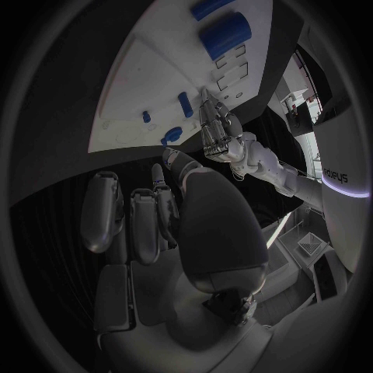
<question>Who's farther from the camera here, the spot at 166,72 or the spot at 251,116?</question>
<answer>The spot at 251,116.</answer>
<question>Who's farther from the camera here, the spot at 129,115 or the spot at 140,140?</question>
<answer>The spot at 140,140.</answer>
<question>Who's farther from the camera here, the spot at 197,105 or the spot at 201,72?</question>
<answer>The spot at 197,105.</answer>
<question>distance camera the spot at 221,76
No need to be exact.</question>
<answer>Roughly 14 cm.</answer>
